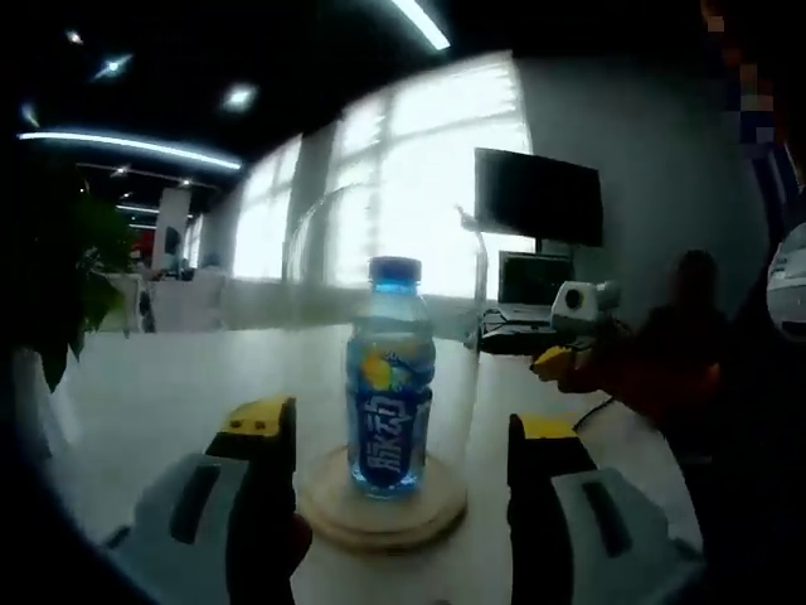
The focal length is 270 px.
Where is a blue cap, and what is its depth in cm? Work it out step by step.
Location: (384, 267)
Edge pixels: (369, 267), (421, 270)
Size in pixels = √((421 − 369)² + (270 − 267)²) = 52 px
Physical size ≈ 3.7 cm
Distance from the camera = focal length × physical size ÷ size in pixels = 270 × 3.7 ÷ 52 = 19.2 cm
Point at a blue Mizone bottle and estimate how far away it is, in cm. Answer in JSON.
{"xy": [391, 347], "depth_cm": 17.8}
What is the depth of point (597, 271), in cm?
110.1
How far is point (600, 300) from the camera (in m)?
0.28
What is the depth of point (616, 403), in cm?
37.3
